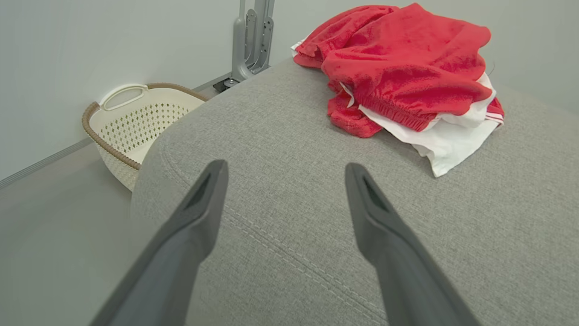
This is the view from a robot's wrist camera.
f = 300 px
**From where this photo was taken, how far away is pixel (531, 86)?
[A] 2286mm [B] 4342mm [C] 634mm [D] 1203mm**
[C]

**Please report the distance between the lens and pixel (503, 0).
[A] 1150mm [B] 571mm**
[B]

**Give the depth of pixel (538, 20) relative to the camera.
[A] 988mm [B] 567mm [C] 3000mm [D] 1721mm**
[B]

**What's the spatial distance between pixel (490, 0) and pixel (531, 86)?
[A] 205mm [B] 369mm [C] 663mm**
[A]

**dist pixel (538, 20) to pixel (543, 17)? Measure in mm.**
8mm

